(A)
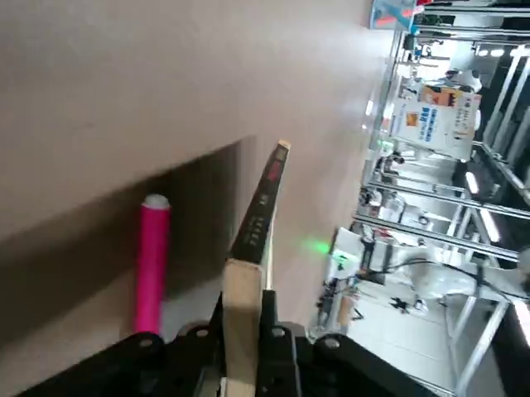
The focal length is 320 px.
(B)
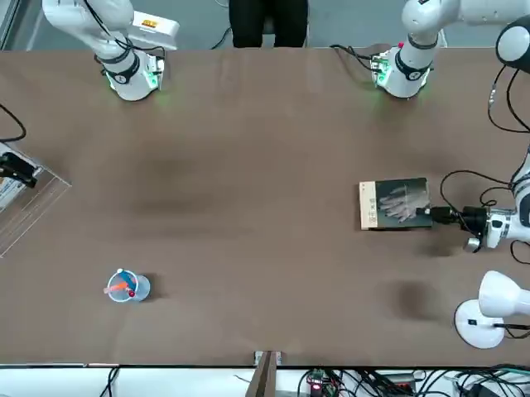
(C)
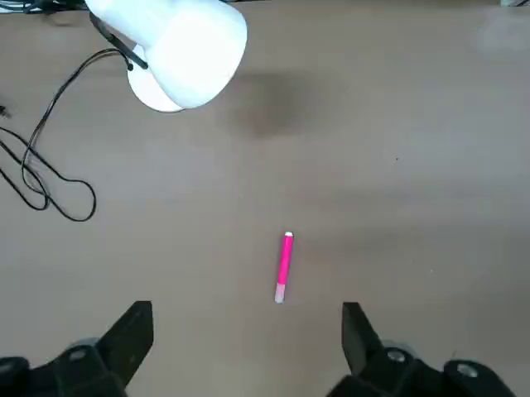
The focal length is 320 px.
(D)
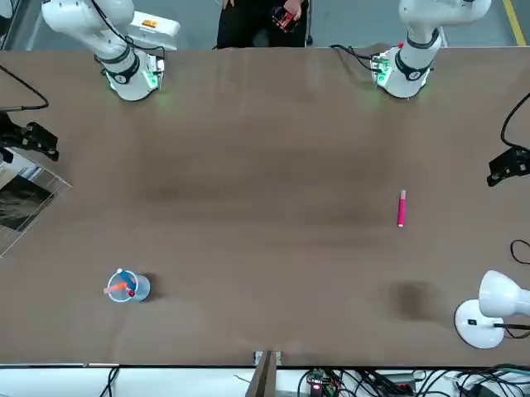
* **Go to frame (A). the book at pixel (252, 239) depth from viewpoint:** 0.12 m
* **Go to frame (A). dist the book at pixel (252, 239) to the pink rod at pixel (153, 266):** 0.11 m
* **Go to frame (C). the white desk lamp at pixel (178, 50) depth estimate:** 0.29 m
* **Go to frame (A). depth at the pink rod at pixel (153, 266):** 0.20 m
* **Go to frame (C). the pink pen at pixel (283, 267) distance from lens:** 0.59 m
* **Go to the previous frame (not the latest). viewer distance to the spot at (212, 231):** 0.60 m
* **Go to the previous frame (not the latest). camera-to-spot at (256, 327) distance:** 0.61 m
